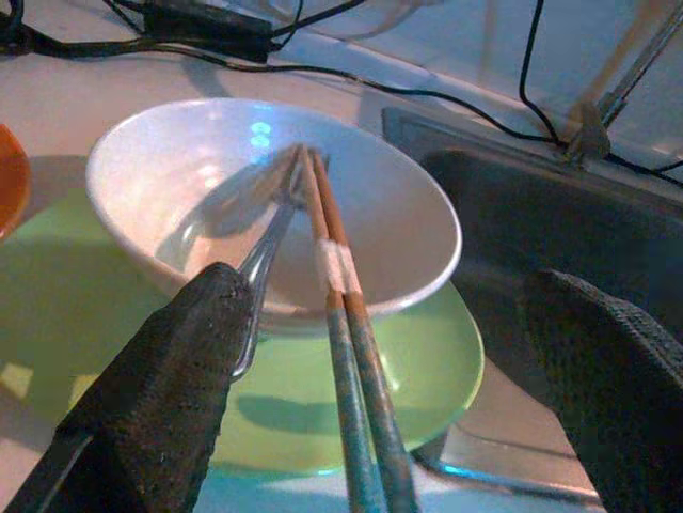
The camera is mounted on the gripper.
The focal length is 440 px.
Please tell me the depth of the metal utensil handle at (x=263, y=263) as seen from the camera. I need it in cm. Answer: Estimated at 17.7 centimetres.
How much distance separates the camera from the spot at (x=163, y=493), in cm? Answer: Maybe 6.1 centimetres.
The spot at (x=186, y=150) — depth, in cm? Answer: The spot at (x=186, y=150) sits about 21.5 centimetres away.
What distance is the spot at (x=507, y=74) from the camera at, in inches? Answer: Its depth is about 20.8 inches.
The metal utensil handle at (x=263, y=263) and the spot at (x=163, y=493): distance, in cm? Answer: That's roughly 12.0 centimetres.
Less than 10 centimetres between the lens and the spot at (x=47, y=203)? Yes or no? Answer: no
